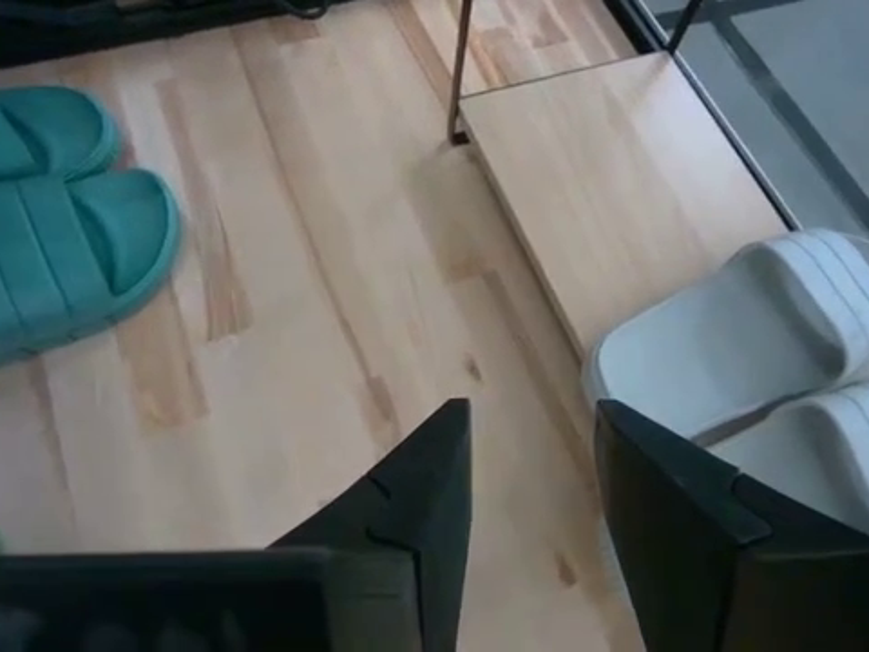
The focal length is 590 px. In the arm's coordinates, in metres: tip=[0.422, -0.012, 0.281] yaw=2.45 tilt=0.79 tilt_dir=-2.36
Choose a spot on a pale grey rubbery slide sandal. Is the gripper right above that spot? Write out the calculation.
Pale grey rubbery slide sandal: at (766, 334)
Where the gripper would land: (464, 539)
Gap right in the picture: about 0.188 m
Gap up in the picture: about 0.122 m
Picture right, in the arm's axes = (cos(yaw), sin(yaw)) = (cos(2.45), sin(2.45)) = (-0.770, 0.638)
Picture up, in the arm's axes = (-sin(yaw), cos(yaw)) = (-0.638, -0.770)
Move = gap right * picture right + gap up * picture up = 0.188 * (-0.770, 0.638) + 0.122 * (-0.638, -0.770) = (-0.223, 0.026) m
Target = tip + move = (0.422, -0.012) + (-0.223, 0.026) = (0.199, 0.014) m
Length of the move = sqrt((-0.223)^2 + 0.026^2) = 0.225 m
Lined up (within 0.02 m)? 0.225 >= 0.02, so no
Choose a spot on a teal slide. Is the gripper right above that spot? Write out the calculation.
Teal slide: at (66, 247)
Where the gripper would land: (464, 539)
Gap right in the picture: about -0.254 m
Gap up in the picture: about 0.161 m
Picture right, in the arm's axes = (cos(yaw), sin(yaw)) = (cos(2.45), sin(2.45)) = (-0.770, 0.638)
Picture up, in the arm's axes = (-sin(yaw), cos(yaw)) = (-0.638, -0.770)
Move = gap right * picture right + gap up * picture up = -0.254 * (-0.770, 0.638) + 0.161 * (-0.638, -0.770) = (0.093, -0.286) m
Target = tip + move = (0.422, -0.012) + (0.093, -0.286) = (0.515, -0.298) m
Length of the move = sqrt(0.093^2 + (-0.286)^2) = 0.301 m
Lined up (within 0.02 m)? 0.301 >= 0.02, so no
